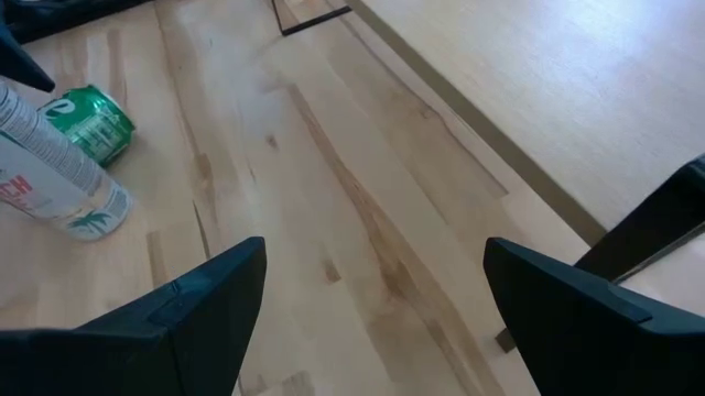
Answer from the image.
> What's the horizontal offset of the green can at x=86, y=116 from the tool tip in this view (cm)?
24.3 cm left.
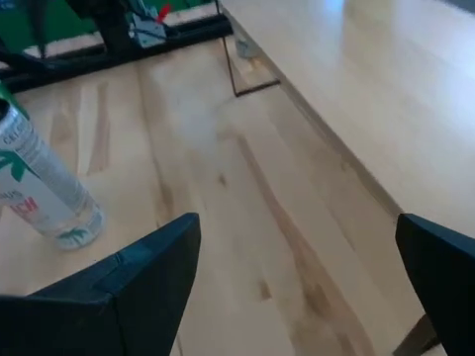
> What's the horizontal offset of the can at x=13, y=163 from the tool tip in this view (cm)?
21.0 cm left.
